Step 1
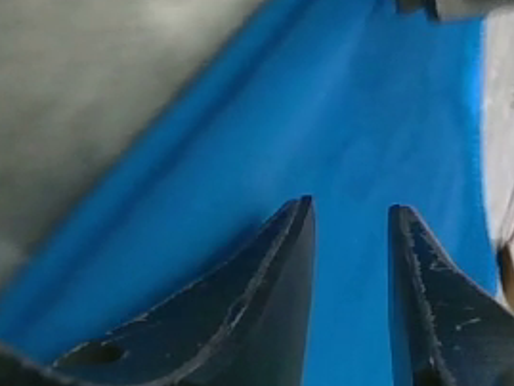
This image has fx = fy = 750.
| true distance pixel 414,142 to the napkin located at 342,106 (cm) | 6.5 |
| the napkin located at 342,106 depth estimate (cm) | 18.0 |
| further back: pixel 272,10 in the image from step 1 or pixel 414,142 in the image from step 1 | pixel 414,142 in the image from step 1 |
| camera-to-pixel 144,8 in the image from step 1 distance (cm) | 11.2 |
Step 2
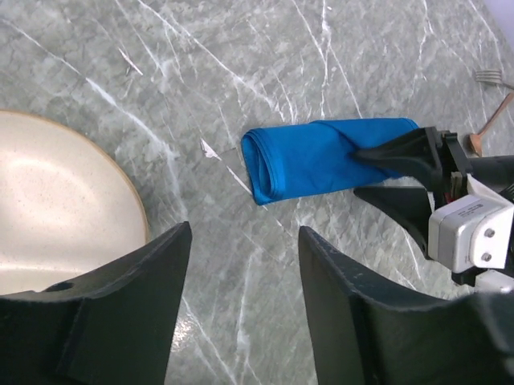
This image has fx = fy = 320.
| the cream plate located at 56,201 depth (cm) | 23.8 |
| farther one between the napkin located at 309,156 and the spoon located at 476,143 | spoon |
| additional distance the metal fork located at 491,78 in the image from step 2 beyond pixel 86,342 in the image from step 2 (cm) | 48.6 |
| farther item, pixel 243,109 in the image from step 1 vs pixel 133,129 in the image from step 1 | pixel 243,109 in the image from step 1 |
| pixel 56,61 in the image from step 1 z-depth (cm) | 9.9 |
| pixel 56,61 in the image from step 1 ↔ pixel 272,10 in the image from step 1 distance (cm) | 5.5 |
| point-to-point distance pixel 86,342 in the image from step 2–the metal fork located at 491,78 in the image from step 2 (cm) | 70.1 |
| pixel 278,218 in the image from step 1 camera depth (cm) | 13.1 |
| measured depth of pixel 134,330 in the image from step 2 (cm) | 8.3 |
